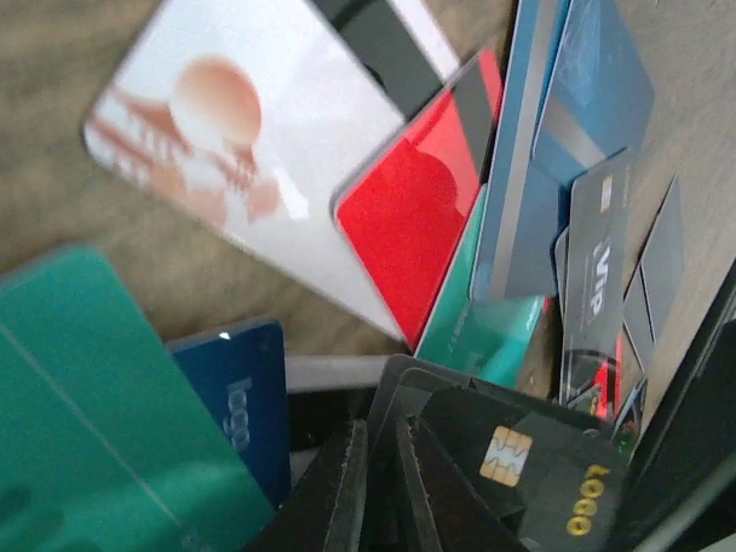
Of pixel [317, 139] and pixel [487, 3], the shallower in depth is pixel [317, 139].
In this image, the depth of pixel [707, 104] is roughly 23.8 cm.
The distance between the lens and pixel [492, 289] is 11.9 cm.
